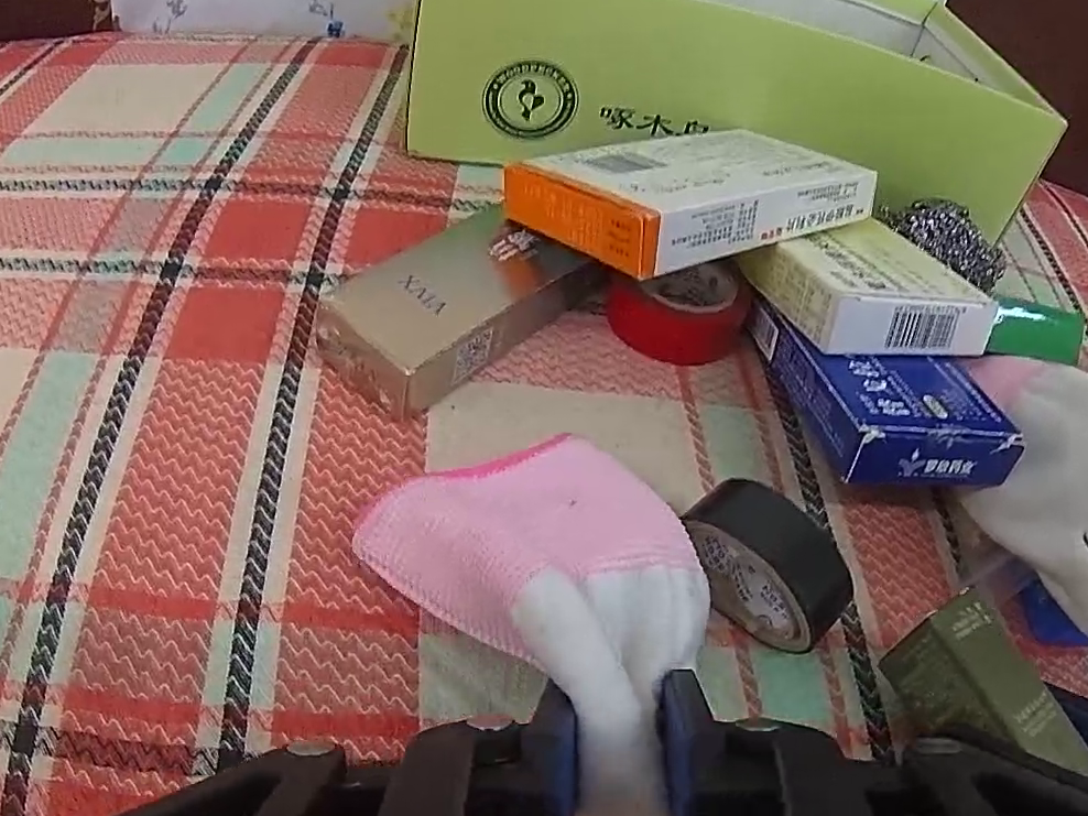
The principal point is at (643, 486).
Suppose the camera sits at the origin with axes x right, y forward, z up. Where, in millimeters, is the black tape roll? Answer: 32, 191, -18
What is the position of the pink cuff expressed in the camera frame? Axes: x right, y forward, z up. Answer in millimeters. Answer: -21, 173, -8
